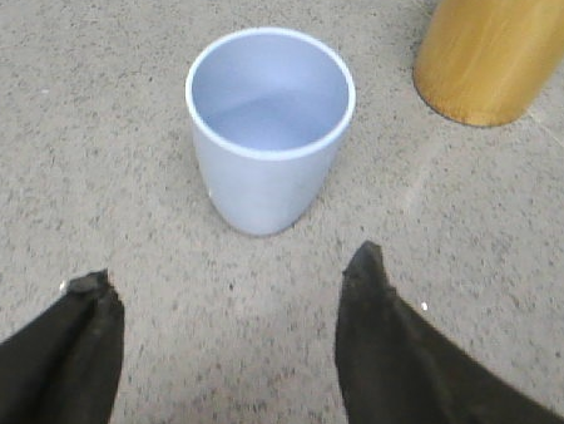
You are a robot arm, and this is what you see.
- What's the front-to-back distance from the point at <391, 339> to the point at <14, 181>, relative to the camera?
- About 0.268m
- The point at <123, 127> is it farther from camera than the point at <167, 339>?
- Yes
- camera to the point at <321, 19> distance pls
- About 0.452m
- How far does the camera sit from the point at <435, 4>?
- About 0.467m
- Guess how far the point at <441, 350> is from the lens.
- About 0.091m
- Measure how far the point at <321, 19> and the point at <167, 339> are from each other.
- About 0.260m
